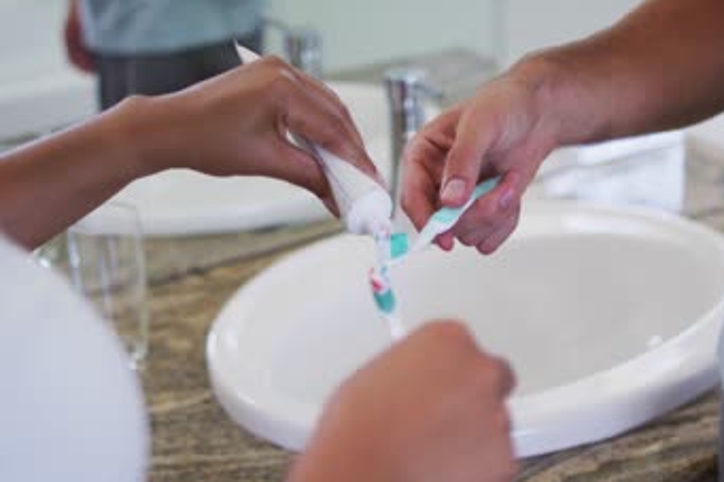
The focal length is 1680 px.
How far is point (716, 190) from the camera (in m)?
1.534
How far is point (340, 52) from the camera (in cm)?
176.5
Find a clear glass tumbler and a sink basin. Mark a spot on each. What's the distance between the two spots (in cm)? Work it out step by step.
Clear glass tumbler: pixel (113, 272), depth ≈ 138.8 cm
Sink basin: pixel (523, 304), depth ≈ 142.5 cm
Difference across the image ≈ 34.2 cm
Depth difference = 142.5 − 138.8 = 3.7 cm
Straight-line distance = √(difference across the image² + depth difference²) = √(34.2² + 3.7²) = 34.4 cm
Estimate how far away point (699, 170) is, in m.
1.580
